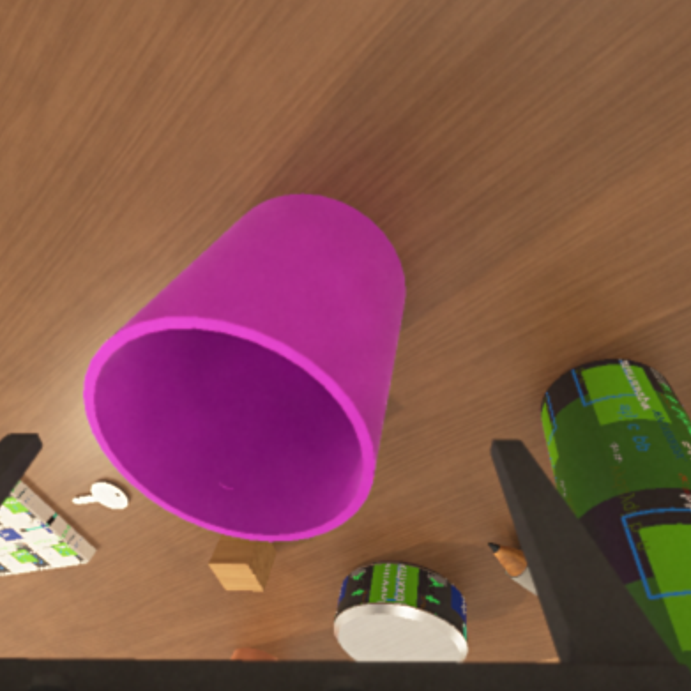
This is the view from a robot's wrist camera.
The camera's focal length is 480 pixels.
Compared with the fingertips, the key sits off to the side by 14.5 cm to the left.
Laterally, the block lies away from the gripper tips by 4.6 cm to the left.
The mug at x=241, y=398 sits 9.8 cm from the gripper's fingertips.
The side of the gripper that the can at x=400, y=614 is on is the right.
To center on pixel x=129, y=205, the arm must translate left.
